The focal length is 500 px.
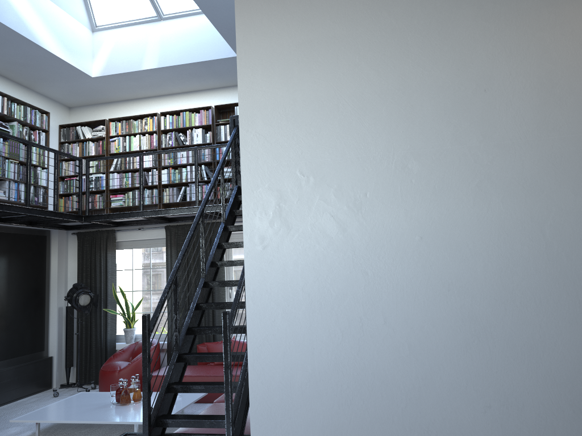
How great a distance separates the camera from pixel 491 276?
2483mm

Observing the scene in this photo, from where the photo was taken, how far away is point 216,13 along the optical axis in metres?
5.73

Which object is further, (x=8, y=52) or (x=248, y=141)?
(x=8, y=52)

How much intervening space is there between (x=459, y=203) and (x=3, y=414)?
21.0 feet

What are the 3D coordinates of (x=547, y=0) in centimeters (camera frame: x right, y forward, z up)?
(132, 259, 102)

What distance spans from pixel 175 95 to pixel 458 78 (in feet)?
20.5

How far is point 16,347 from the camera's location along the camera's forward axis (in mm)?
7151

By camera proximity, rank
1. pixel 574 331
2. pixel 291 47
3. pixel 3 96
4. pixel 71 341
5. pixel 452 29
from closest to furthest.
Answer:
pixel 574 331 → pixel 452 29 → pixel 291 47 → pixel 3 96 → pixel 71 341

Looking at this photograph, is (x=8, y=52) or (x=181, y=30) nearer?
(x=8, y=52)

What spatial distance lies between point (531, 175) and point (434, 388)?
1158mm

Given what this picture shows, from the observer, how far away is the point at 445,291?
2521 millimetres

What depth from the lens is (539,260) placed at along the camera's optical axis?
2.44 m

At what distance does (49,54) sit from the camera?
6539mm

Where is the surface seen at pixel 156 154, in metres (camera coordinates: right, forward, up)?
(-2.09, 7.82, 0.67)

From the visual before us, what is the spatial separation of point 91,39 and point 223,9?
9.17 ft

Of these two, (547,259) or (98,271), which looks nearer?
(547,259)

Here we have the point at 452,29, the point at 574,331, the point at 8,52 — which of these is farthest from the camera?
the point at 8,52

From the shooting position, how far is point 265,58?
9.51ft

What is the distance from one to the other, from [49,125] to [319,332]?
21.3 feet

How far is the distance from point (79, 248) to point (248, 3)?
248 inches

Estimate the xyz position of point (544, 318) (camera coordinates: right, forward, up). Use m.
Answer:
(1.21, 2.41, -0.58)

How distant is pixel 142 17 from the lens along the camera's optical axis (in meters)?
7.23

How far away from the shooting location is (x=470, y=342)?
2464 millimetres
